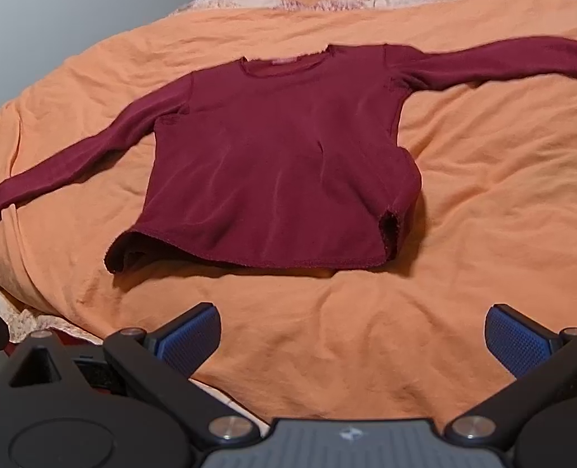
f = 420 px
How far is pixel (554, 160) from pixel (526, 274) in centimeters?
Answer:
approx. 16.2cm
If you measured from the camera, would pixel (42, 255) or pixel (264, 70) be closer?
Answer:
pixel (42, 255)
i need the depth for pixel (526, 274)
Report lengths in centimeters.
Answer:
approx. 33.2cm
camera to pixel (317, 297) distance pls
Report lengths in centimeters.
Answer:
approx. 39.5cm
How far off is pixel (304, 91) from whoever took this picture in centimeters?
Answer:
approx. 65.7cm
What distance is pixel (307, 282) from the camera at in centimeters?
Answer:
approx. 41.6cm
Any idea how far pixel (307, 282) is from pixel (42, 255) in centimeters?
Answer:
approx. 40.6cm
From where this photo was taken, how far away is pixel (554, 160) in centimeters?
Answer:
approx. 39.6cm
